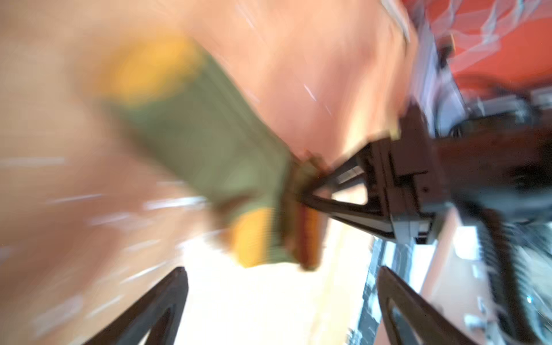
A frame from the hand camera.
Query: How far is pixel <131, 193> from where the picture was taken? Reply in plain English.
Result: The camera sees pixel <131, 193> at a depth of 131 millimeters.
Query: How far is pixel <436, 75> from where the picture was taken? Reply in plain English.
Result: The camera sees pixel <436, 75> at a depth of 437 millimeters.
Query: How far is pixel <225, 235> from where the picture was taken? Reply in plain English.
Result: The camera sees pixel <225, 235> at a depth of 163 millimeters.
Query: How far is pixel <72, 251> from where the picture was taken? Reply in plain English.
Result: The camera sees pixel <72, 251> at a depth of 114 millimeters.
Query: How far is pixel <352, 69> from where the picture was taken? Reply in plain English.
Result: The camera sees pixel <352, 69> at a depth of 272 millimeters.
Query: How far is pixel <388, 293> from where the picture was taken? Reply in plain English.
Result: The camera sees pixel <388, 293> at a depth of 85 millimeters.
